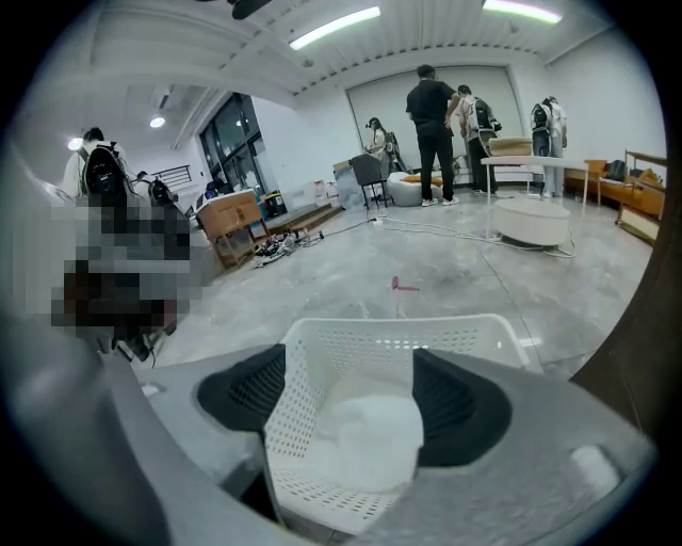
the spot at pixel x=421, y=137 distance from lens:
138 centimetres.
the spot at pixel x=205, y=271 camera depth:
150 centimetres.
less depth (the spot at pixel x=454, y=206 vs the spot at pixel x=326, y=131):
The spot at pixel x=454, y=206.
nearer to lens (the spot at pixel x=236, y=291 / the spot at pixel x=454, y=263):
The spot at pixel x=454, y=263.
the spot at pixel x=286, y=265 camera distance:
123 centimetres.
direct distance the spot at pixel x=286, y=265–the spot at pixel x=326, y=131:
339 centimetres.
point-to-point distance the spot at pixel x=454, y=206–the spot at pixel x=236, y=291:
225 centimetres.
